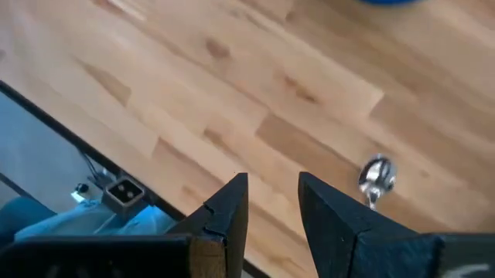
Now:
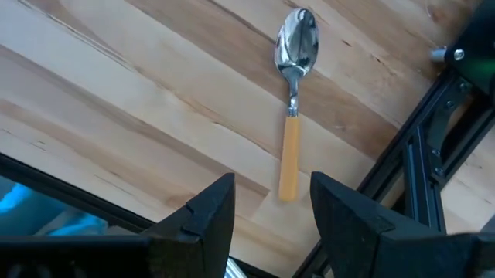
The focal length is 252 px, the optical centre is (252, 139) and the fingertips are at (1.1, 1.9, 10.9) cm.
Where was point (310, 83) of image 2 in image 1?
[386, 199]
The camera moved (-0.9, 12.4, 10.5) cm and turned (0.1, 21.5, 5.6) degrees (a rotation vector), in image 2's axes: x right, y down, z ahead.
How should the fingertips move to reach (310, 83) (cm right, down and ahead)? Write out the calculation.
Same point in image 1: (386, 199)
Lens distortion: small
Corrected for the turn = (386, 199) rotated by (-0.1, -21.5, -5.6) degrees = (285, 185)
Shift in y = 185 − 83 = 102 px
Pixels from centre = 185 − 139 = 46 px
Depth = (focal length × move down − pixels from centre × move ahead) / shift = (252 × 12.4 − 46 × 10.5) / 102 = (3124.8 − 483) / 102 = 2641.8 / 102 = 25.9 cm
Right of the camera = (x − centre x) × depth / focal length = (310 − 252) × 25.9 / 252 = 6.0 cm
Down from the camera = (y − centre y) × depth / focal length = (83 − 139) × 25.9 / 252 = -5.8 cm
Offset = (right, down, depth) − fingertips = (6.0, -5.8, 25.9) − (1.1, 1.9, 10.9) = (4.9, -7.7, 15.0) cm
Between the fingers? no
